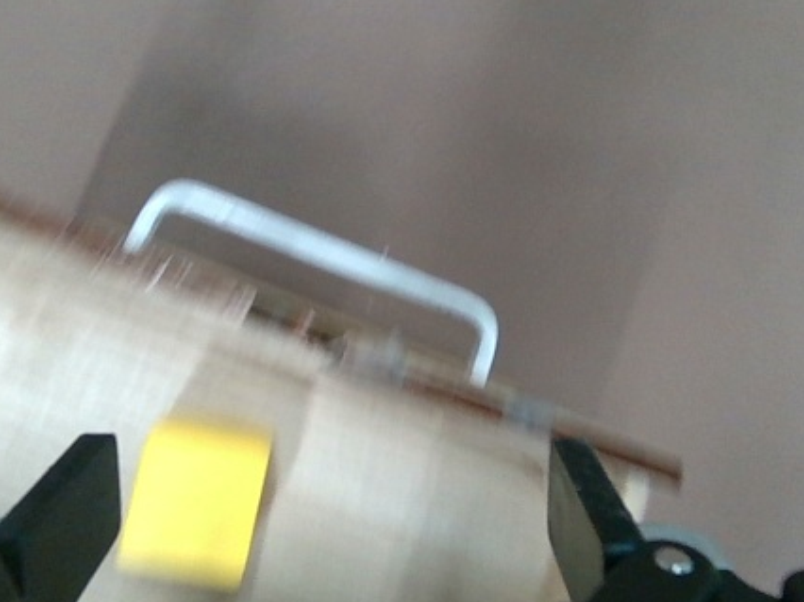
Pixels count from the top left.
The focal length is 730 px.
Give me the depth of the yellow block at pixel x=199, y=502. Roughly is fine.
28 centimetres
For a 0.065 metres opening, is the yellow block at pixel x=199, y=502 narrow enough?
yes
